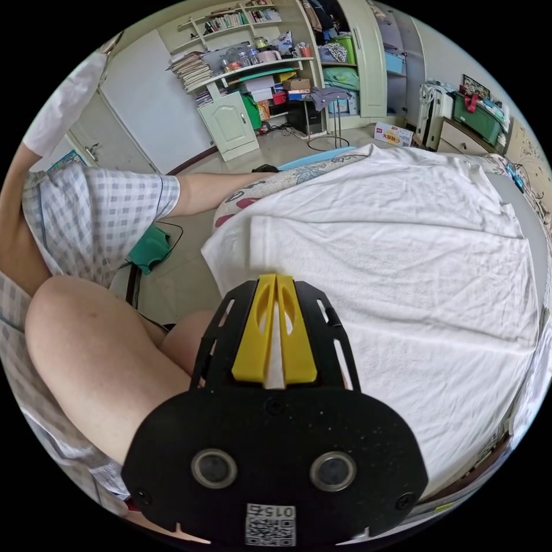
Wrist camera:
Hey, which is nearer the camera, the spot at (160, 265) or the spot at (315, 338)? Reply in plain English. The spot at (315, 338), I think.
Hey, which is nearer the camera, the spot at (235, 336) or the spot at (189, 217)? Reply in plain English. The spot at (235, 336), I think.
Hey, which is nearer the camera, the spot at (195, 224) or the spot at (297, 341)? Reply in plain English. The spot at (297, 341), I think.
